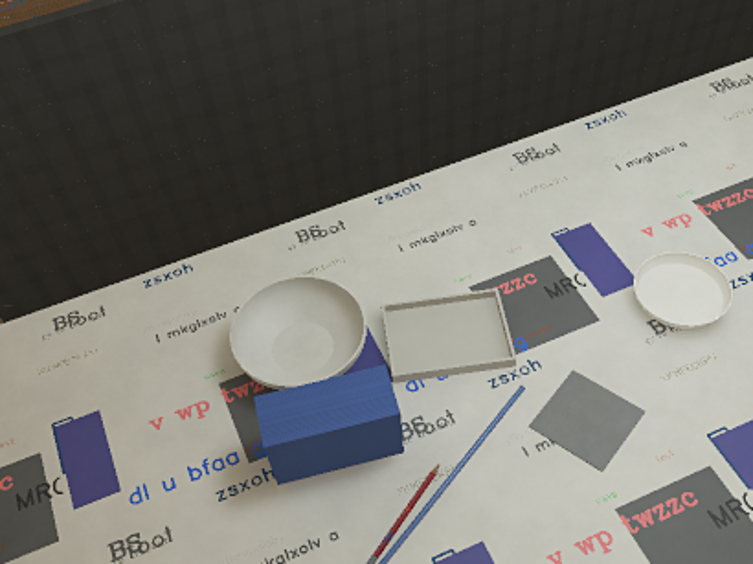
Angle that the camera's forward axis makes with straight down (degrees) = 40
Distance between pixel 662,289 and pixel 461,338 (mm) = 255
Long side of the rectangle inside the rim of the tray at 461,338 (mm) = 137
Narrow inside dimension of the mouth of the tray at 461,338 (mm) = 99
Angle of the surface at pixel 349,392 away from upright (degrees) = 90
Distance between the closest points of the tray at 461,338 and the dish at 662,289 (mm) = 159
